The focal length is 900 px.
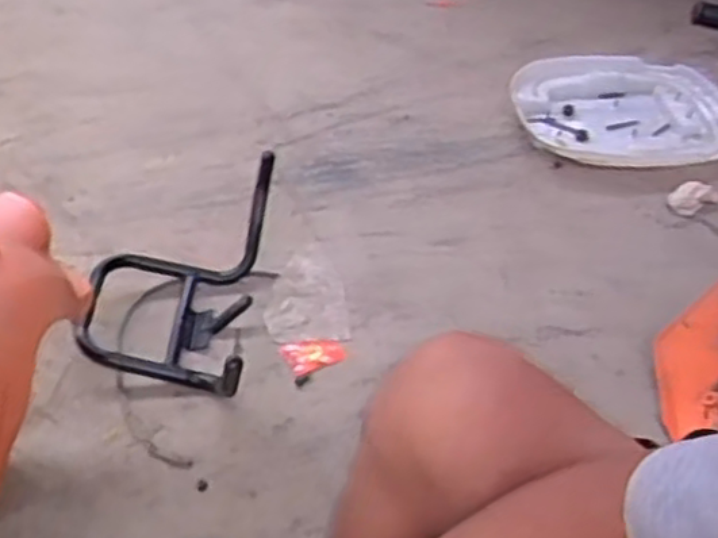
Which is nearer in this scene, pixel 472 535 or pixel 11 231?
pixel 472 535

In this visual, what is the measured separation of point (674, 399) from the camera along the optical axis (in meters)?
1.060

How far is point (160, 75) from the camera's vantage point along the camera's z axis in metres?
1.548

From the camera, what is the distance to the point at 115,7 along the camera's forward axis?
166.6cm

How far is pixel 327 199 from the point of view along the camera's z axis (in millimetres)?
1309

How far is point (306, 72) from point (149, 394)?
73.4cm

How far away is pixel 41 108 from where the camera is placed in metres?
1.435

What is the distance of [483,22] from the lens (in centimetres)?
176.8

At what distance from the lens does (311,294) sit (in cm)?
116.2

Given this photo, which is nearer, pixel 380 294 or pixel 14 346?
pixel 14 346

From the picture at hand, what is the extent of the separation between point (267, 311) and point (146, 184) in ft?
1.035

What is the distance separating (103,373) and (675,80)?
1074 millimetres

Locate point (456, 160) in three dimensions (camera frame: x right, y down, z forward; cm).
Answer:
(15.1, -16.8, 138.4)

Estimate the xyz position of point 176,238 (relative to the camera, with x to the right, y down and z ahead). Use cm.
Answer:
(-24.7, -4.1, 122.4)

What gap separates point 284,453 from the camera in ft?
3.263

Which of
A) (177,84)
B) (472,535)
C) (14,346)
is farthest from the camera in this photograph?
(177,84)

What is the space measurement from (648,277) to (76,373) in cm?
75.1

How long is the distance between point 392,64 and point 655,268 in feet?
2.021

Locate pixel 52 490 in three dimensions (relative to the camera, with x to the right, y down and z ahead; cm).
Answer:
(-31.9, 23.0, 94.5)

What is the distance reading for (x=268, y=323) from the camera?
1.120m

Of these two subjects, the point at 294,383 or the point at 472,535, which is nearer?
the point at 472,535

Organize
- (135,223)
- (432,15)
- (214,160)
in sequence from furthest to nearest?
(432,15) → (214,160) → (135,223)

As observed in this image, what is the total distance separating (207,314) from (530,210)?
1.670 ft
